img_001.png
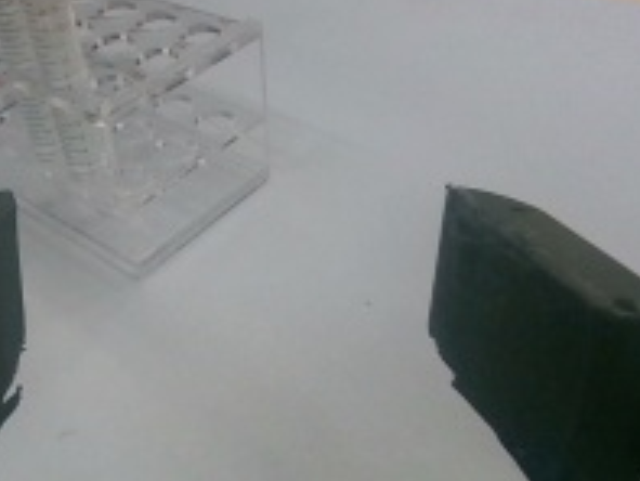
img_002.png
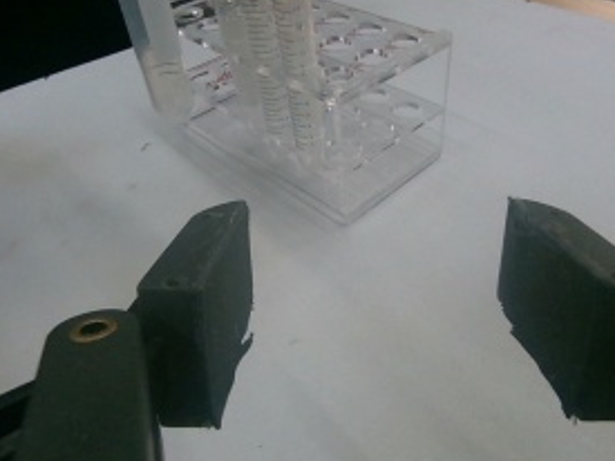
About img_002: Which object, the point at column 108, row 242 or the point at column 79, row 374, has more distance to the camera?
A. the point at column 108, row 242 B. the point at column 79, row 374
A
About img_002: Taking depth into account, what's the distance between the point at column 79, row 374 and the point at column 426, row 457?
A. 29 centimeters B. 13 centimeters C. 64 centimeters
B
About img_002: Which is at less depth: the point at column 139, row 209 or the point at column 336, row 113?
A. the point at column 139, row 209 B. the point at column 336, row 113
B
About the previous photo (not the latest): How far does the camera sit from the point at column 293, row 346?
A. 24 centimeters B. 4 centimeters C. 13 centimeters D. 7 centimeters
A
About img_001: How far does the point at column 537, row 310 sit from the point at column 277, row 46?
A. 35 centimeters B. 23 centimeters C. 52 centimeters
A
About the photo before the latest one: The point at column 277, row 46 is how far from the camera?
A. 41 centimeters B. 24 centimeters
A
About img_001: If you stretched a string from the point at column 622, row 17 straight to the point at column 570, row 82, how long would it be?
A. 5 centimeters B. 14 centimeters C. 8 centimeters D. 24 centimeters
C
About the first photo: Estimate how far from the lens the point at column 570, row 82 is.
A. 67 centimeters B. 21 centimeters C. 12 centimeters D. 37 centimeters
D
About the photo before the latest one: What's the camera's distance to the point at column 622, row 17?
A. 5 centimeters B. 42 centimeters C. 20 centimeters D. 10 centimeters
B
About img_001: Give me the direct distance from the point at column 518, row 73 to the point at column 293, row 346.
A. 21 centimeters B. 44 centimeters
A
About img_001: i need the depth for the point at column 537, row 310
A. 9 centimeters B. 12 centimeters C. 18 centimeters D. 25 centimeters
A
